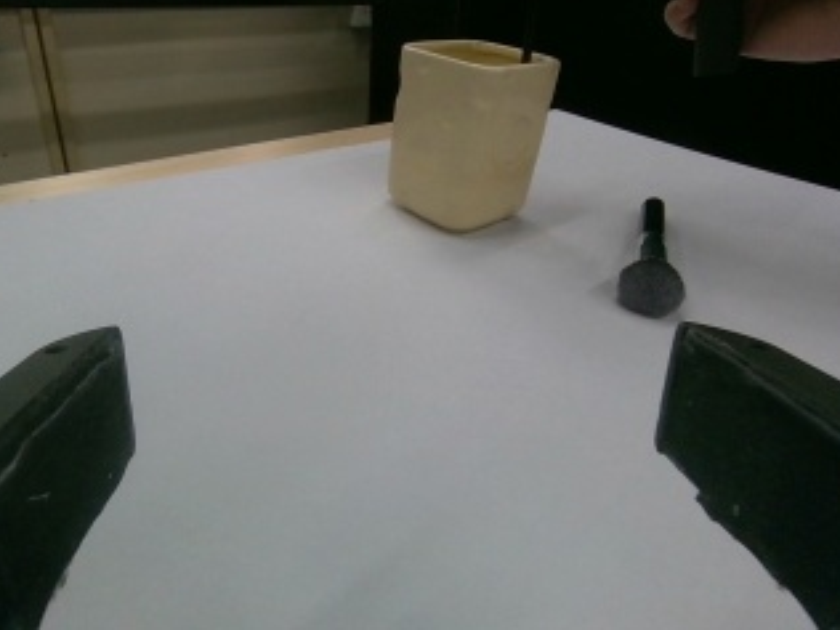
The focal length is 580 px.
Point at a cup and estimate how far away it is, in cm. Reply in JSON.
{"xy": [477, 94], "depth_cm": 33.7}
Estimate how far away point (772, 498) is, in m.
0.07
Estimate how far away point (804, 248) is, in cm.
40.8
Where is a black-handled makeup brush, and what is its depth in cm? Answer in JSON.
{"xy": [652, 291], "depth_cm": 31.4}
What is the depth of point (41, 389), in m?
0.07
